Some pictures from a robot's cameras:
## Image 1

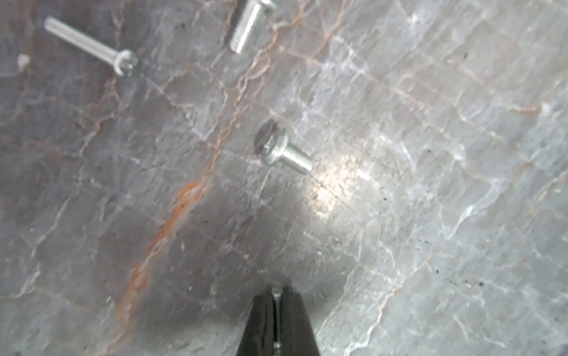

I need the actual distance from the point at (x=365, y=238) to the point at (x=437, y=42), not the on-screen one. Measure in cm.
6.4cm
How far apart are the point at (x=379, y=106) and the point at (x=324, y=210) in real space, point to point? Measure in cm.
3.6cm
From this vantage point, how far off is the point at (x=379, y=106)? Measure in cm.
8.6cm
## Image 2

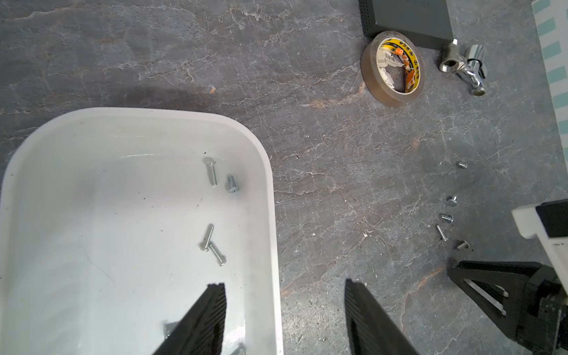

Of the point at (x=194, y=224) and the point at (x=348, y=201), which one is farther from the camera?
the point at (x=348, y=201)
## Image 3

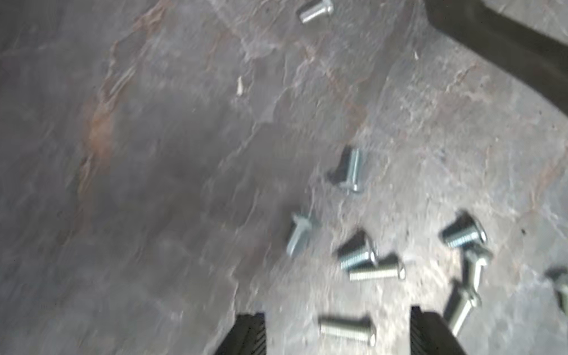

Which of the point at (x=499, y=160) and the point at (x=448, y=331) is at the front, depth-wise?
the point at (x=448, y=331)
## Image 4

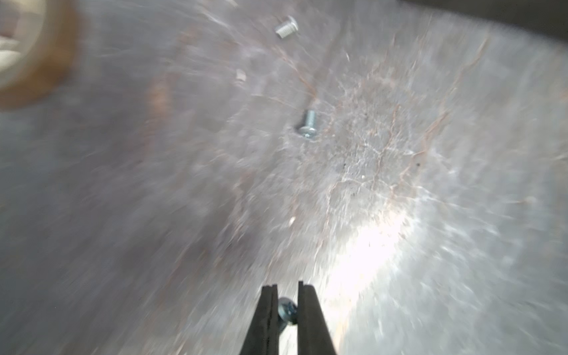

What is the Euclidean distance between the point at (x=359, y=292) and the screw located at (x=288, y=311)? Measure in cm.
7.0cm
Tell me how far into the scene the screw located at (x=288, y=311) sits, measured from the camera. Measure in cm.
9.8cm
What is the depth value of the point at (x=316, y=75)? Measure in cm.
15.2cm
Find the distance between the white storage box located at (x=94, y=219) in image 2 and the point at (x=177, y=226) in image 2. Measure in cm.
6.5cm
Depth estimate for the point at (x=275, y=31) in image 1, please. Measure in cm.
7.5cm
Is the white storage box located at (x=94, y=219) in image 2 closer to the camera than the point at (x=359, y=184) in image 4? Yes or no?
no
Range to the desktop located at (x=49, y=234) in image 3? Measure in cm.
15.5cm
